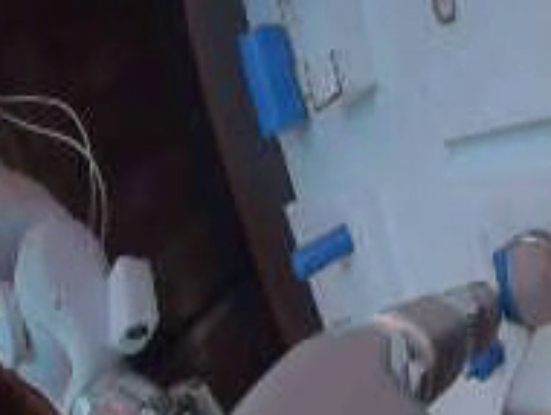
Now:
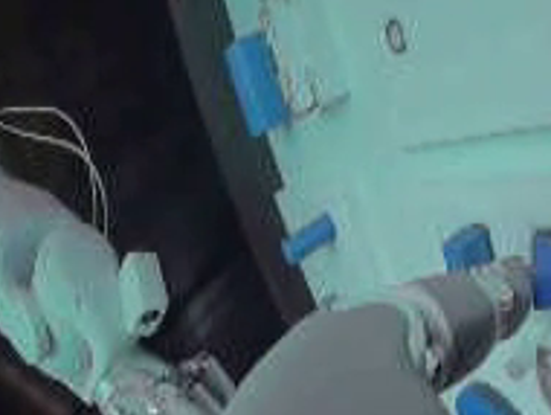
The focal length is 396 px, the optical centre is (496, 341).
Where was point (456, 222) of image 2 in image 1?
[509, 229]
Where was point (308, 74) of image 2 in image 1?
[332, 62]
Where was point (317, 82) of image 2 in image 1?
[342, 71]
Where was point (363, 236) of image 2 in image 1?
[385, 250]
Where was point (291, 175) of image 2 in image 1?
[304, 182]
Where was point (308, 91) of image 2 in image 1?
[330, 83]
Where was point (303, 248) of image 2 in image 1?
[312, 264]
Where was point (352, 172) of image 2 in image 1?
[377, 175]
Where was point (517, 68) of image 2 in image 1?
out of view
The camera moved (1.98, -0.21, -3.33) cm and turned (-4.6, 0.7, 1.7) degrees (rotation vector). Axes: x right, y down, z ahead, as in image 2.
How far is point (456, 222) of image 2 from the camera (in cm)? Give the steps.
In image 1: (509, 229)
Lens distortion: too large to triangulate
Depth ≈ 17.8 cm
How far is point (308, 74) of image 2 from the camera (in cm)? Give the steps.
In image 1: (332, 62)
Lens distortion: too large to triangulate
Depth ≈ 17.9 cm
